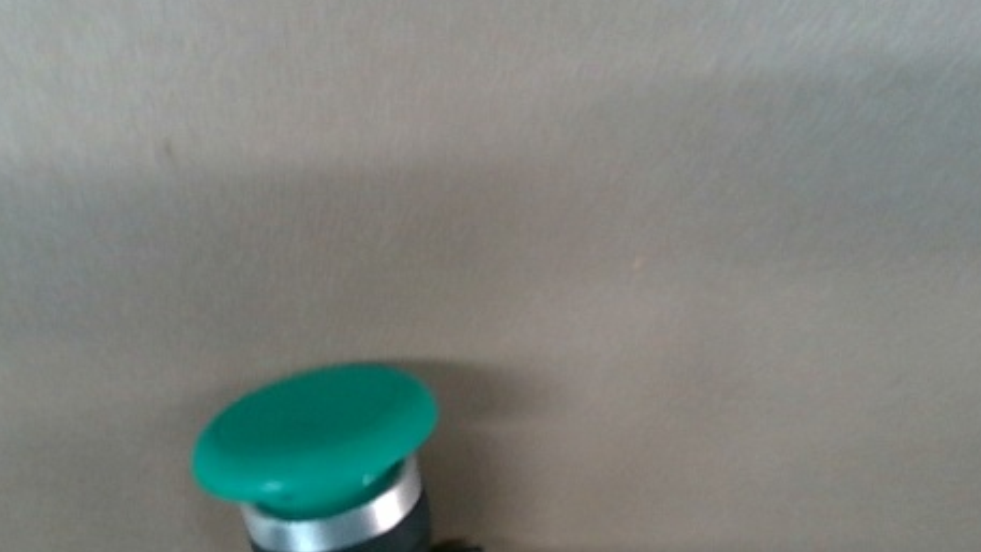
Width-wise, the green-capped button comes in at 3.8 cm.
